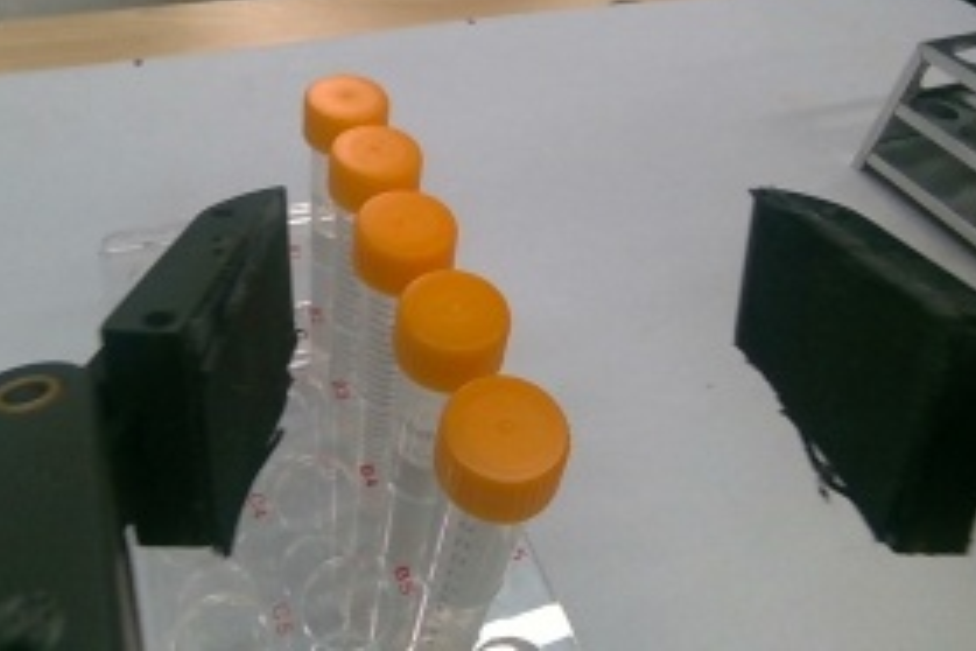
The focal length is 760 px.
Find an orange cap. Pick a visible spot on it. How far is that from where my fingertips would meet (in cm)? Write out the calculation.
Where the fingertips would meet: pixel (509, 274), depth ≈ 11.2 cm
Orange cap: pixel (505, 428), depth ≈ 11.7 cm
Forward = object depth − fingertip depth = 11.7 − 11.2 = 0.5 cm
Right of the fingertips ≈ 0.0 cm
Down from the fingertips ≈ 2.4 cm
Straight-line distance = √(forward² + right² + down²) = √(0.5² + 0.0² + 2.4²) = 2.5 cm
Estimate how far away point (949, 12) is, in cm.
55.7
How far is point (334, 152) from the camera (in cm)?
16.6
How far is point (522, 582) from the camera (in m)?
0.157
